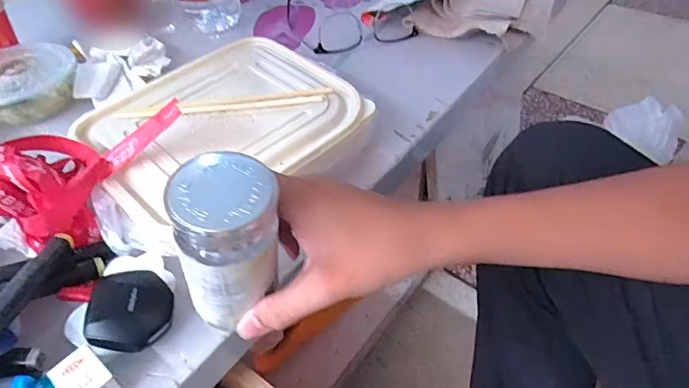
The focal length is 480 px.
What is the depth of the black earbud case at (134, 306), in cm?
32.4
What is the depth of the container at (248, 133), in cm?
44.5
